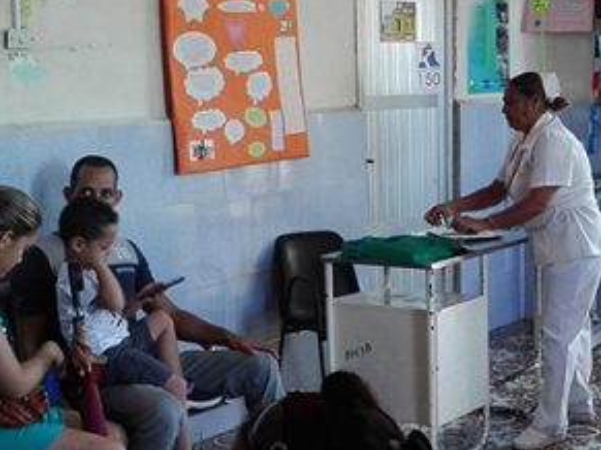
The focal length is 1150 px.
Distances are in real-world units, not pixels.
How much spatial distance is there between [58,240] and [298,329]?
1.31 metres

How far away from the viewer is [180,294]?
438 cm

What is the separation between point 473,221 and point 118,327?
1.46 m

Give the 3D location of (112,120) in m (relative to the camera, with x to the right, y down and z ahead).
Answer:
(-0.66, -0.37, 4.14)

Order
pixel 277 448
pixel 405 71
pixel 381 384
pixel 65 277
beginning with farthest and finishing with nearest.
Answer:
pixel 405 71 > pixel 381 384 > pixel 65 277 > pixel 277 448

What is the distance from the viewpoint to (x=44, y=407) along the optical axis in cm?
311

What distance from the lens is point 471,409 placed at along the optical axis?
4257mm

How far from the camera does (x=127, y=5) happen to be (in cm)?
417

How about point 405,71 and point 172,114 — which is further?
point 405,71

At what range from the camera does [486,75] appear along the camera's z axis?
6119 mm

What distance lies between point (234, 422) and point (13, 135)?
1.57 meters

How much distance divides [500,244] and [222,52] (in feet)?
4.27

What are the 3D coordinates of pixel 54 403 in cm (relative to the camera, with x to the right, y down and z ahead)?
(-68, 50, 335)

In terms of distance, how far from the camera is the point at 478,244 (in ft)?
13.6

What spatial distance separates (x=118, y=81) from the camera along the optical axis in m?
4.16

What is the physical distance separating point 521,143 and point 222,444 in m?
1.63

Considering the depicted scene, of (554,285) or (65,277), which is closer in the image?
(65,277)

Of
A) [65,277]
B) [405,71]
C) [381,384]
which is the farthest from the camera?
[405,71]

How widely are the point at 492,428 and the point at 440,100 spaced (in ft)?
6.40

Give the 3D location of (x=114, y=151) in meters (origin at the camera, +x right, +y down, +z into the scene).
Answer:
(-0.64, -0.26, 4.11)

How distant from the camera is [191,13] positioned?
434 centimetres

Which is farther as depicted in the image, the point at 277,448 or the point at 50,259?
the point at 50,259

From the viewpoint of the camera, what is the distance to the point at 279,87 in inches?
186
